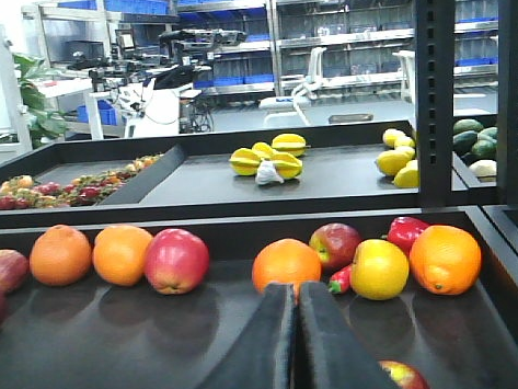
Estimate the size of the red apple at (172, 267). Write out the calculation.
Real size ≈ 9.2 cm
Edges: (161, 291), (190, 233)
Size in pixels = √((190 − 161)² + (291 − 233)²) = 65 px
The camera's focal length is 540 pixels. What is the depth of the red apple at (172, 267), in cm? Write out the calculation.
Distance = focal length × real size / size in pixels = 540 × 9.2 / 65 = 76.4 cm
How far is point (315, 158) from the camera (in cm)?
156.3
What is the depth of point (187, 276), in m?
0.787
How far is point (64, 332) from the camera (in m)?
0.732
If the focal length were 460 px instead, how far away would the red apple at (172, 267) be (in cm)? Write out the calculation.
Distance = focal length × real size / size in pixels = 460 × 9.2 / 65 = 65.1 cm
